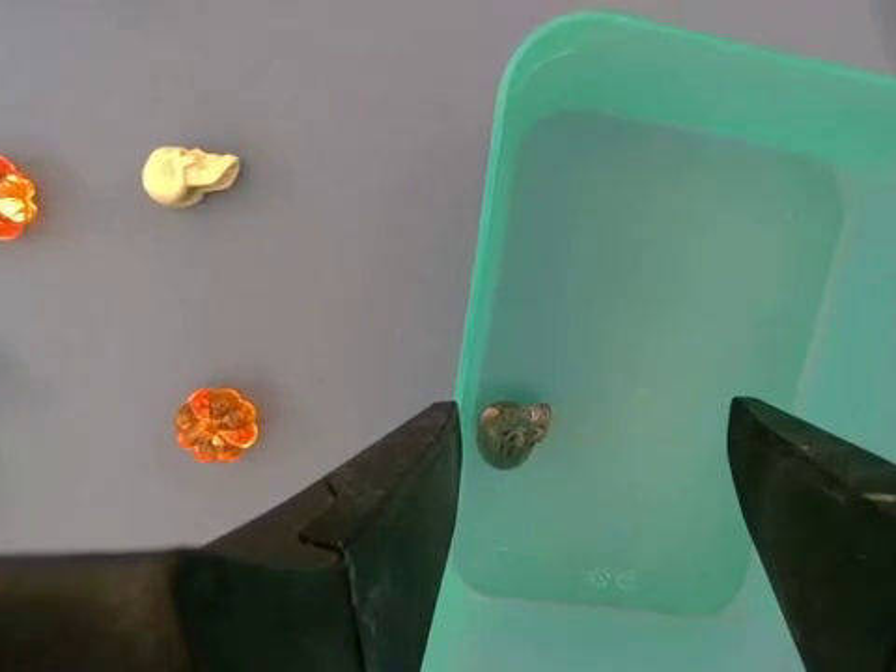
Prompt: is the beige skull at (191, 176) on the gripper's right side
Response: no

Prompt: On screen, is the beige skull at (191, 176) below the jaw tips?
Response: no

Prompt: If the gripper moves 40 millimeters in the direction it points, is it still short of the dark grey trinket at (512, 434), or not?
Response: yes

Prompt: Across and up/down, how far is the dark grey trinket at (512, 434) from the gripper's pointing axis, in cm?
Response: left by 1.8 / down by 4.3

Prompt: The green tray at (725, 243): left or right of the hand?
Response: right

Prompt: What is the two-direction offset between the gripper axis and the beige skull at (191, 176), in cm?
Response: left by 10.5 / up by 3.8

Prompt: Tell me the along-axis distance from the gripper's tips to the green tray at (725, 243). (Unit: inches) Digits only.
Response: 3.8

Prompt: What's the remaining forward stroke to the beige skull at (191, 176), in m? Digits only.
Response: 0.074

